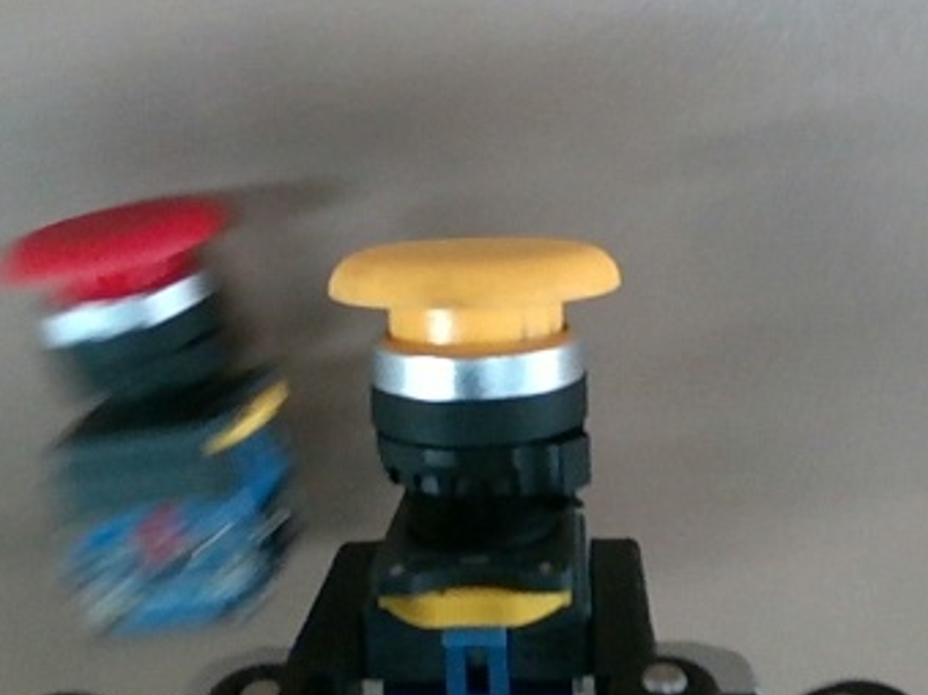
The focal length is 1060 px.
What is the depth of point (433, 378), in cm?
13.6
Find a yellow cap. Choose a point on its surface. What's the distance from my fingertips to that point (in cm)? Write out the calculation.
Where the fingertips would meet: pixel (486, 597), depth ≈ 16.4 cm
Yellow cap: pixel (474, 274), depth ≈ 13.6 cm
Ahead = object depth - fingertip depth = 13.6 - 16.4 = -2.8 cm
Right of the fingertips ≈ 0.0 cm
Down from the fingertips ≈ -5.2 cm
Distance = sqrt(ahead^2 + right^2 + down^2) = sqrt((-2.8)^2 + 0.0^2 + (-5.2)^2) = 5.9 cm
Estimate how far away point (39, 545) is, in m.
0.232
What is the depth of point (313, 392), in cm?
22.4
